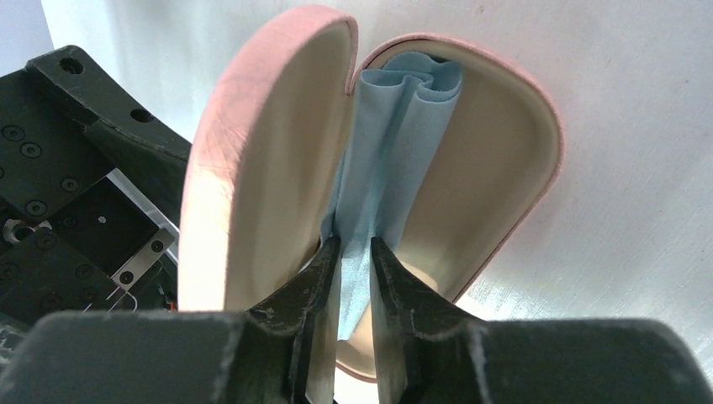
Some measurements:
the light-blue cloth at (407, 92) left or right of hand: right
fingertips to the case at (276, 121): 6.9 centimeters
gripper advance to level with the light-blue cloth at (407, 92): 1.2 centimeters
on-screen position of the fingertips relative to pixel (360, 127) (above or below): below
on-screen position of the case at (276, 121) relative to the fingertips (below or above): above
